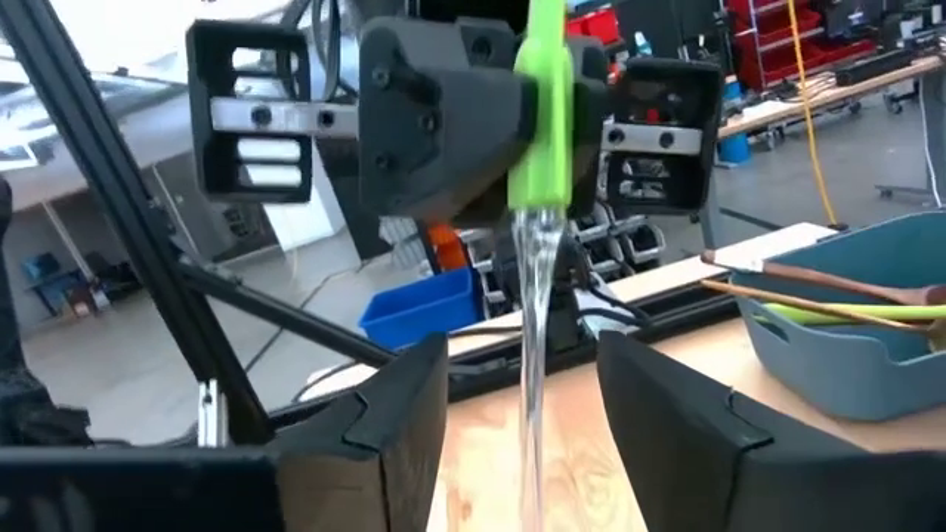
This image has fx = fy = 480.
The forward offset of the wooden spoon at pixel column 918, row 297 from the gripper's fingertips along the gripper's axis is 9.4in.
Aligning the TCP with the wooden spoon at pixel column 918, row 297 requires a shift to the right.
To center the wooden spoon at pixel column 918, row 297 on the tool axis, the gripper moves 13.0in to the right and 3.7in down.
